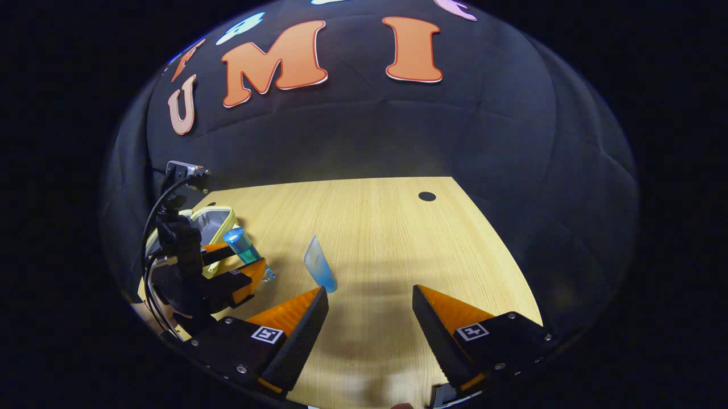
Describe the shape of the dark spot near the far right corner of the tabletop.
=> Round, like an oval
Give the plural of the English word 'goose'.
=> Geese
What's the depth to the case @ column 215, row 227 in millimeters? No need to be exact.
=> I'd estimate 445 mm.
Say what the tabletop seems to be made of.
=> The tabletop seems to be made of light-coloured wood or a wood-look laminate.
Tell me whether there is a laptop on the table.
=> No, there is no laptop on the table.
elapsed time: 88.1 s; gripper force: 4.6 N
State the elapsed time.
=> The elapsed time is 88.1 s.
